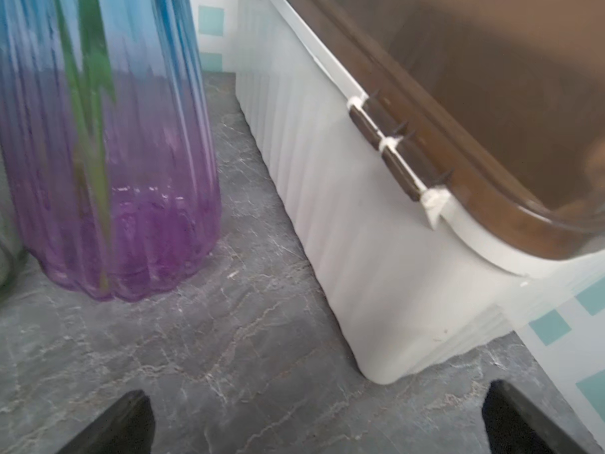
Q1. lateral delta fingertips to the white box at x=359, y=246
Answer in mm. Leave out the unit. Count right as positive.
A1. 23

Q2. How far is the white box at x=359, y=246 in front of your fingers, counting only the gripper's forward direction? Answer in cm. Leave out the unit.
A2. 9.0

